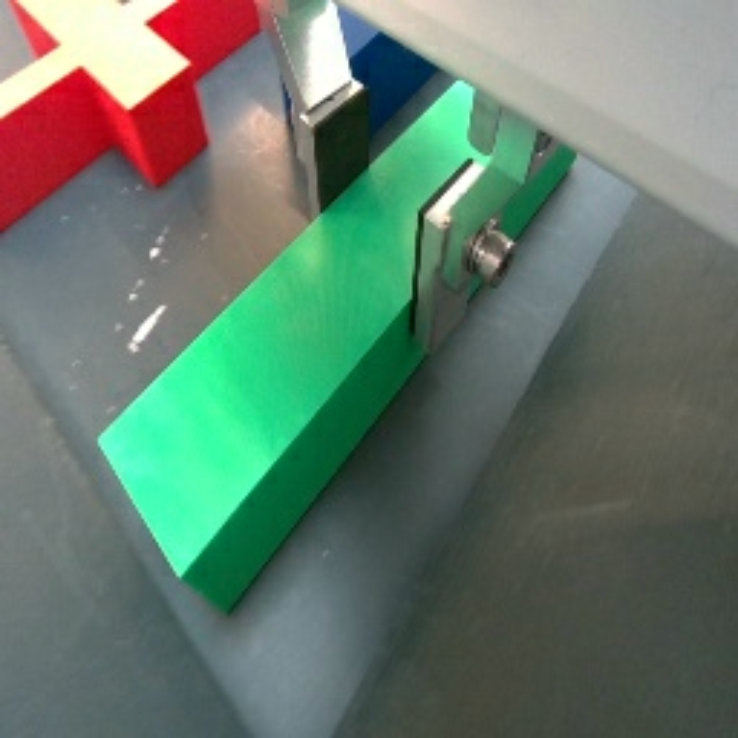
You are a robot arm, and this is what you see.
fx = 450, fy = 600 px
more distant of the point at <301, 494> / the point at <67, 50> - the point at <67, 50>
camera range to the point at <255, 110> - 216 mm
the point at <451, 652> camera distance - 105 mm
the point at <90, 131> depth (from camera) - 196 mm
